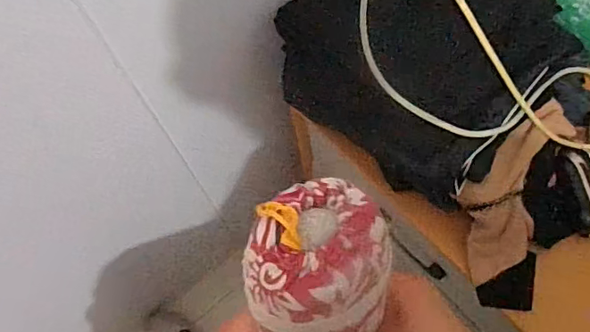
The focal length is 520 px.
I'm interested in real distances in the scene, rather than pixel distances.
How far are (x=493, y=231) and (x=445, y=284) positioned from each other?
0.538 ft

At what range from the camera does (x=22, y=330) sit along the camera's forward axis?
0.951 m

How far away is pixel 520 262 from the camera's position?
1.911ft

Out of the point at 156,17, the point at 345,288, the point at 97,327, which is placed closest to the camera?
the point at 345,288

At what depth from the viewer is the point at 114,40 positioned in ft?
1.724

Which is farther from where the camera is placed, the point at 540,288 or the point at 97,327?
the point at 97,327

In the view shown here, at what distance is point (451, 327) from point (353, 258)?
155 mm

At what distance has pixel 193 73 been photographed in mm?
659

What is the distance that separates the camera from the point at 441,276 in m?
0.713

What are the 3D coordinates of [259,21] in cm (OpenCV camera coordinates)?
(-4.2, -17.5, 63.4)

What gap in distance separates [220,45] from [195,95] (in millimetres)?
81

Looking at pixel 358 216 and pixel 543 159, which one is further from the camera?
pixel 543 159

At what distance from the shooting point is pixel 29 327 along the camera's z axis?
955 millimetres

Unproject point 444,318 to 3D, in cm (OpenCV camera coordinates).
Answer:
(10.9, 11.0, 37.4)

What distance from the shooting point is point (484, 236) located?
0.586 meters

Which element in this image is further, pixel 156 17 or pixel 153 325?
pixel 153 325

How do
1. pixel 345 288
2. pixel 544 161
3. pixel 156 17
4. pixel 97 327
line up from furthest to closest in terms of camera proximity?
pixel 97 327 → pixel 544 161 → pixel 156 17 → pixel 345 288

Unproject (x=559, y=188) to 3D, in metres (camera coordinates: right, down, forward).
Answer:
(0.324, 0.028, 0.619)

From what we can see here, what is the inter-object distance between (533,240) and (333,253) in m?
0.440

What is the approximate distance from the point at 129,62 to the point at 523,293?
19.76 inches

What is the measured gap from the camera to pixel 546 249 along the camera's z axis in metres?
0.605

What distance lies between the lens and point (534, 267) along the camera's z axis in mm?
600

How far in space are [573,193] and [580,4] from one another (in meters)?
0.269
